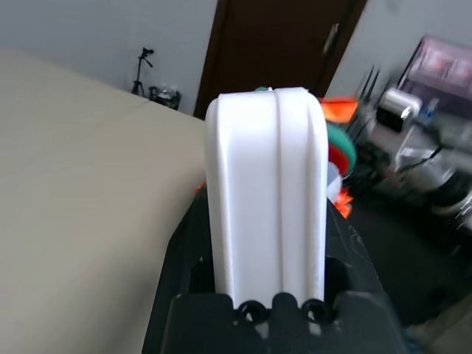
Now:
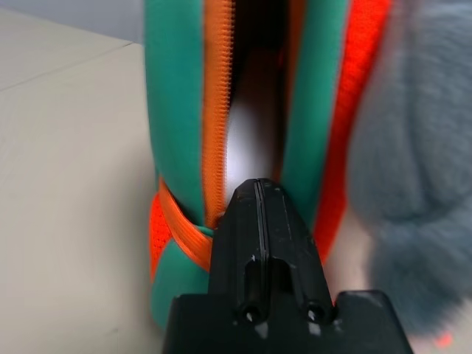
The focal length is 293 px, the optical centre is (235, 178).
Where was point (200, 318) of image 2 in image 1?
on the gripper
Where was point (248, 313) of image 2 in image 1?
on the gripper
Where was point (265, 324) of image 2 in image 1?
on the gripper
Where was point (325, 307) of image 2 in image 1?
on the gripper
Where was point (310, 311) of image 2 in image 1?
on the gripper
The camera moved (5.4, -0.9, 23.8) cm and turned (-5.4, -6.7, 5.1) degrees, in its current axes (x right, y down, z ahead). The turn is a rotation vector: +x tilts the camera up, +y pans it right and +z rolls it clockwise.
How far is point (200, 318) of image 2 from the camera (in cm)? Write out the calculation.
In image 1: it moves with the camera, so can't triangulate
Depth ≈ 6.1 cm
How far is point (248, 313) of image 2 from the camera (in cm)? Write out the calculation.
In image 1: it moves with the camera, so can't triangulate
Depth ≈ 6.5 cm
